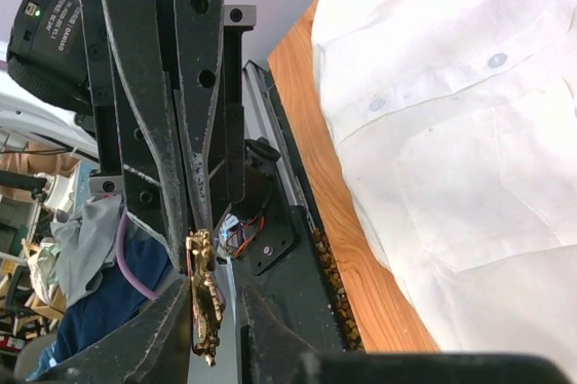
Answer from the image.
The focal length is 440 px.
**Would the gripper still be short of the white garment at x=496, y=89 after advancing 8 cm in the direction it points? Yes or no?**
Yes

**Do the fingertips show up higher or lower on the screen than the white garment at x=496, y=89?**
Lower

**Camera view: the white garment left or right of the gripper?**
Right

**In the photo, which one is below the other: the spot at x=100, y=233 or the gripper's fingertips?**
The gripper's fingertips

